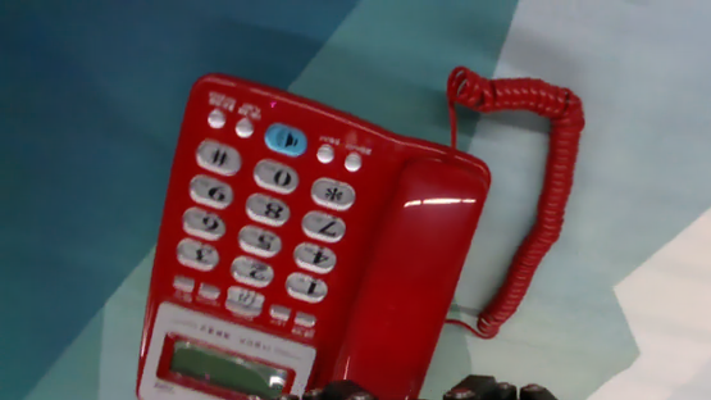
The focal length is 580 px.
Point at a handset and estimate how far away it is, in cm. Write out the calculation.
Position in the image: (419, 249)
Edges: (369, 262), (453, 291)
Size in the image = √((453 − 369)² + (291 − 262)²) = 89 px
True size ≈ 4.9 cm
Depth = focal length × true size ÷ size in the image = 580 × 4.9 ÷ 89 = 31.9 cm
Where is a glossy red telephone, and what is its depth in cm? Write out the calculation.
Position in the image: (323, 212)
Edges: (162, 218), (529, 279)
Size in the image = √((529 − 162)² + (279 − 218)²) = 372 px
True size ≈ 20.3 cm
Depth = focal length × true size ÷ size in the image = 580 × 20.3 ÷ 372 = 31.7 cm
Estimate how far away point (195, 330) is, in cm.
32.3
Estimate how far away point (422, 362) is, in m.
0.331
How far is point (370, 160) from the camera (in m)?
0.292
